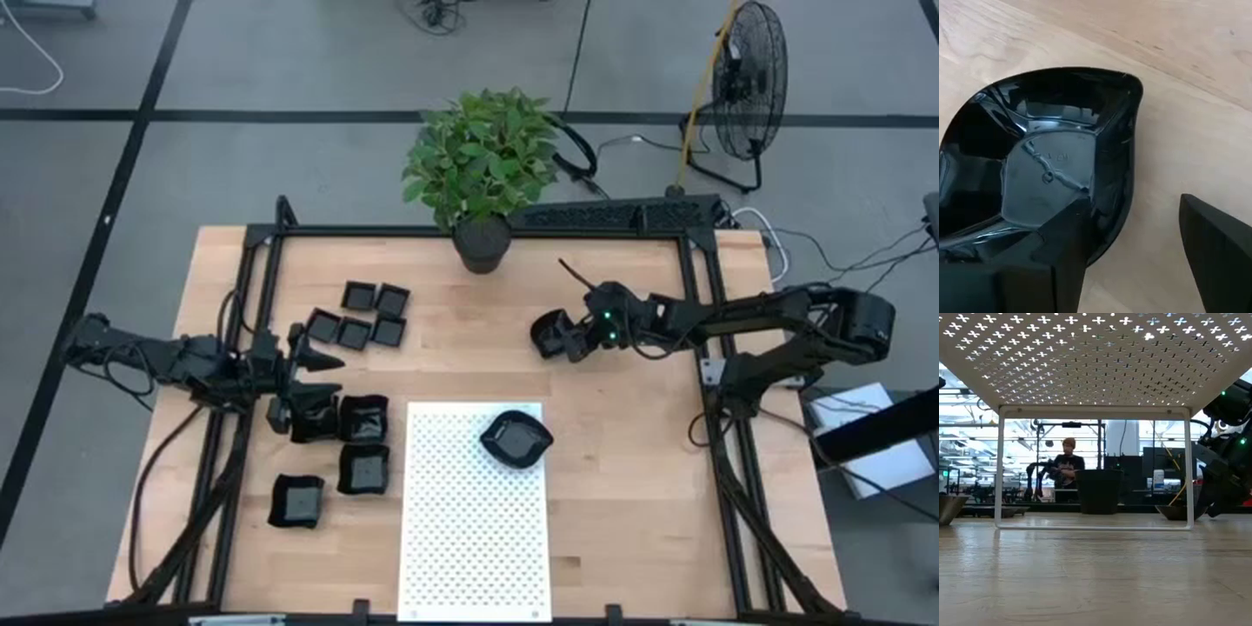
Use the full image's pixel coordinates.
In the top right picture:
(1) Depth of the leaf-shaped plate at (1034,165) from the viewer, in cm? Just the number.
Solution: 11.7
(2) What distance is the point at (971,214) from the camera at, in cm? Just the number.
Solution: 11.9
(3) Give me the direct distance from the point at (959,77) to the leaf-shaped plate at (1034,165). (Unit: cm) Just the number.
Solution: 9.6
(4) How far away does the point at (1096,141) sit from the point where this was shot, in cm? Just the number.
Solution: 10.9
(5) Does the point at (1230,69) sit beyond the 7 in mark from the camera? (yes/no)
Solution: no
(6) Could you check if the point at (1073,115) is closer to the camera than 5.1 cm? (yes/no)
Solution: no
